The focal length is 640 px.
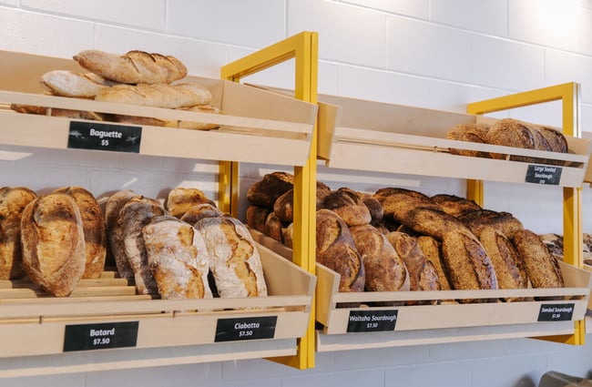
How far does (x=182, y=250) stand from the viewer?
138 centimetres

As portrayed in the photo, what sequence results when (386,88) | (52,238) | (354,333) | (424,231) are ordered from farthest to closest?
(386,88)
(424,231)
(354,333)
(52,238)

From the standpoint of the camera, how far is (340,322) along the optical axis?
1493 mm

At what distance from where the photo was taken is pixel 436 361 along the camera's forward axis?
2348mm

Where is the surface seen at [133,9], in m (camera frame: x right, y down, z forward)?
(-0.46, -0.52, 1.80)

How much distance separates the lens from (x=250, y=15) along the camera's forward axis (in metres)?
1.99

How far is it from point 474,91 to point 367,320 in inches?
50.0

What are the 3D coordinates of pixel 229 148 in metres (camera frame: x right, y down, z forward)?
(-0.14, -0.09, 1.34)

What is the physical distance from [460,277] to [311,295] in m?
0.53

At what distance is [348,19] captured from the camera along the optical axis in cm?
219

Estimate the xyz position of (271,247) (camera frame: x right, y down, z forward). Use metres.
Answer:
(-0.06, 0.14, 1.69)

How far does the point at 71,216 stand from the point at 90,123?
240 millimetres

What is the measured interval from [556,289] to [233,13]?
4.09ft

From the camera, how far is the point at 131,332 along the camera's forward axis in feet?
4.03

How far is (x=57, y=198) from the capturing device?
135 centimetres

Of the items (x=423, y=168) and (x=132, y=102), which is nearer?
(x=132, y=102)

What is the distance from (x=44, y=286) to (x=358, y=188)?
1.14 m

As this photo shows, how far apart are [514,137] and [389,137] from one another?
530 mm

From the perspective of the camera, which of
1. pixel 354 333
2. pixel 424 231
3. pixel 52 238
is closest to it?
pixel 52 238

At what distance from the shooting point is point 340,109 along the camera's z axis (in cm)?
146

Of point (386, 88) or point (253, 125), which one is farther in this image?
point (386, 88)

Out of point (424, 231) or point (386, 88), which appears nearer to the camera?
point (424, 231)

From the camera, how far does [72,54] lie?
171cm
